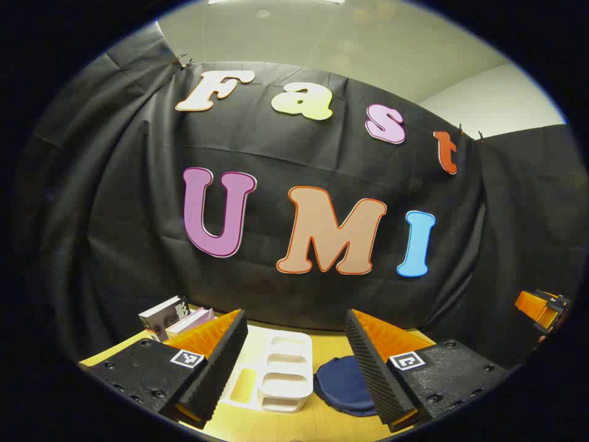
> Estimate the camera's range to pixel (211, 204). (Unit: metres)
roughly 0.592 m
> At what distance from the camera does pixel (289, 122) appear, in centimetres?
roughly 60.5 cm
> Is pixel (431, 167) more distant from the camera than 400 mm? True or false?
true
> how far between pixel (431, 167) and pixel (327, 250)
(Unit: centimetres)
roughly 54.5 cm
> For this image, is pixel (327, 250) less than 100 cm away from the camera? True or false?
true
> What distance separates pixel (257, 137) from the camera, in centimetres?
roughly 59.9 cm
